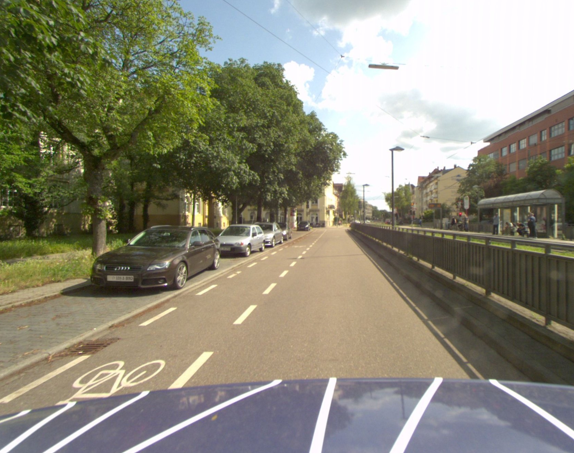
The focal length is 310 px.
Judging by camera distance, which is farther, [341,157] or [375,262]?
[341,157]

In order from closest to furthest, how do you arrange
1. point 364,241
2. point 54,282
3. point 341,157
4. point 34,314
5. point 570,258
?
point 34,314 → point 54,282 → point 570,258 → point 364,241 → point 341,157

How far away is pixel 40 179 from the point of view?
26.4 m

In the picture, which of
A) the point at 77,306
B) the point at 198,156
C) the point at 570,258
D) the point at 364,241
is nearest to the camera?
the point at 77,306

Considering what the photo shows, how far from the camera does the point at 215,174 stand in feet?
55.2

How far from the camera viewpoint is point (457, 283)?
5713mm

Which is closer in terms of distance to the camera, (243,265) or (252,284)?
(252,284)

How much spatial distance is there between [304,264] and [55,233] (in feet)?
99.4

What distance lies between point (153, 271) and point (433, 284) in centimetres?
616

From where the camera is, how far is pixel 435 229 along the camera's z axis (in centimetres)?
3750

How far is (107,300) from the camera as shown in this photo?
24.3ft

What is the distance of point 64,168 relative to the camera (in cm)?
2771

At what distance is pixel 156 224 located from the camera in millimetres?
42659

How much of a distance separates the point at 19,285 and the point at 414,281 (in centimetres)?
966

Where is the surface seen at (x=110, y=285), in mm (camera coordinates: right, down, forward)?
(-3489, 1202, 7054)

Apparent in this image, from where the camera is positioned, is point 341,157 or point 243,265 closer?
point 243,265

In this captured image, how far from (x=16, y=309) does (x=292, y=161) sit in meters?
17.6

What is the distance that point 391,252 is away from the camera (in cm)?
1290

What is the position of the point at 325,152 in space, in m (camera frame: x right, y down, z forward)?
(3.51, -6.33, 26.42)

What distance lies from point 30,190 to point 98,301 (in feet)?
61.9

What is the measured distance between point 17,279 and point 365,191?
24037 millimetres

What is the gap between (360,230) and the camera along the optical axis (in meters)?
31.1

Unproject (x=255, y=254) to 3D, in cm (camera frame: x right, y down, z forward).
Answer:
(-138, 138, 1609)
